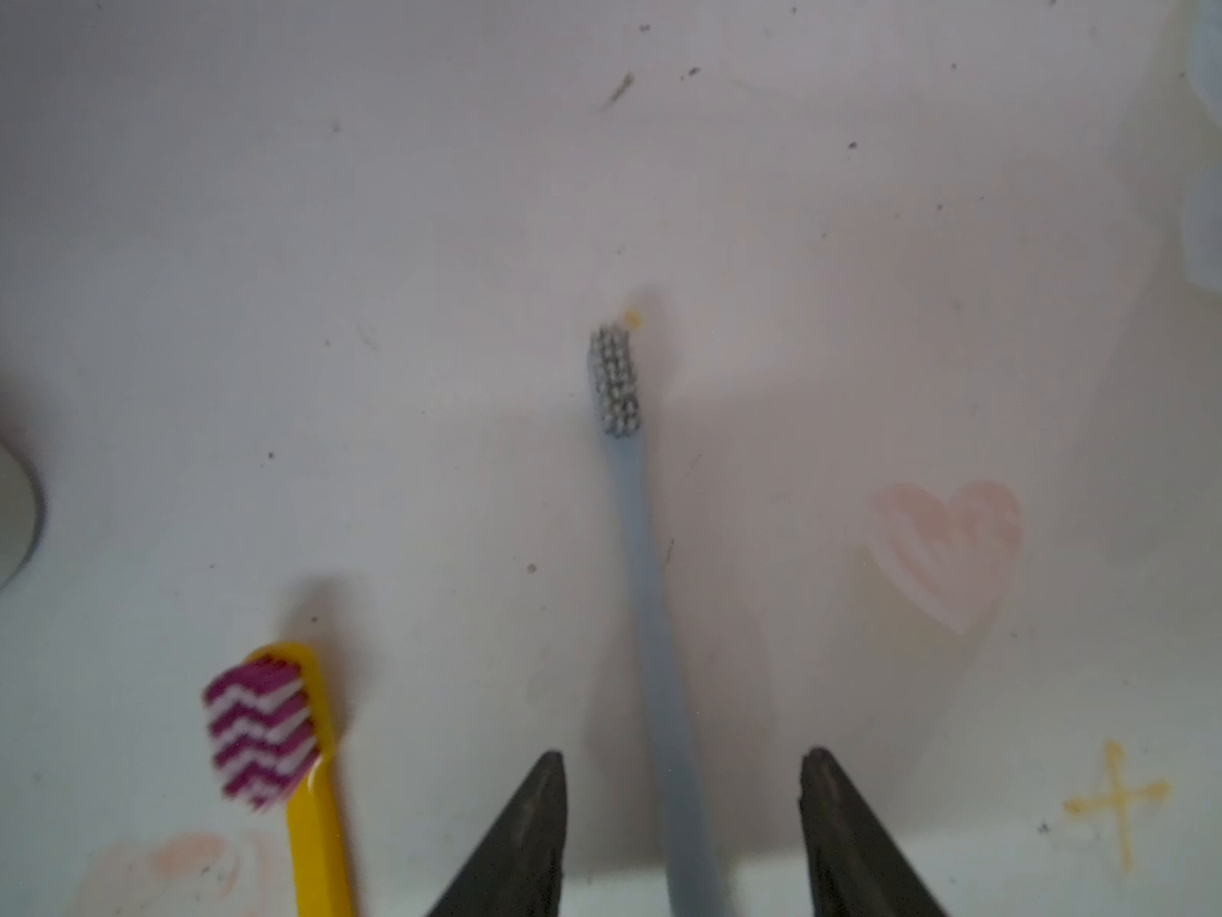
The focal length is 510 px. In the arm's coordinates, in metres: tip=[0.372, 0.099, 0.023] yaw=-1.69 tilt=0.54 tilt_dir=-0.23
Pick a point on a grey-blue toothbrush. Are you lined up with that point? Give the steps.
Grey-blue toothbrush: at (694, 873)
Going straight down, the gripper lands at: (682, 740)
Gap right in the picture ≈ 0.003 m
Gap up in the picture ≈ -0.025 m
Picture right, in the arm's axes = (cos(yaw), sin(yaw)) = (cos(-1.69), sin(-1.69)) = (-0.119, -0.993)
Picture up, in the arm's axes = (-sin(yaw), cos(yaw)) = (0.993, -0.119)
Move = gap right × picture right + gap up × picture up = 0.003 × (-0.119, -0.993) + (-0.025) × (0.993, -0.119) = (-0.025, 0.000) m
New position = tip + move = (0.372, 0.099) + (-0.025, 0.000) = (0.347, 0.099) m
Length of the move = √((-0.025)² + 0.000²) = 0.025 m
Lined up (within 0.02 m)? 0.025 ≥ 0.02, so no
